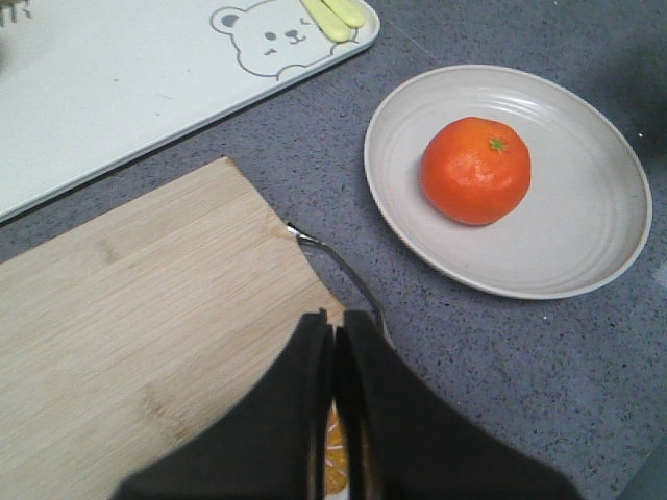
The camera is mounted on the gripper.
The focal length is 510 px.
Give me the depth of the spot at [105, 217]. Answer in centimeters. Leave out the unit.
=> 31.9
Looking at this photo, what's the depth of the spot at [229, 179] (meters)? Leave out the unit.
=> 0.341
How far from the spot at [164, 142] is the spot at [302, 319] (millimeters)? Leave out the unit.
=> 279
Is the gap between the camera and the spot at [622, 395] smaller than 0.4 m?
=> Yep.
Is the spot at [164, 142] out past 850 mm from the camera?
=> Nope.
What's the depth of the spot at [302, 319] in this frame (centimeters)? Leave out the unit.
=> 11.9
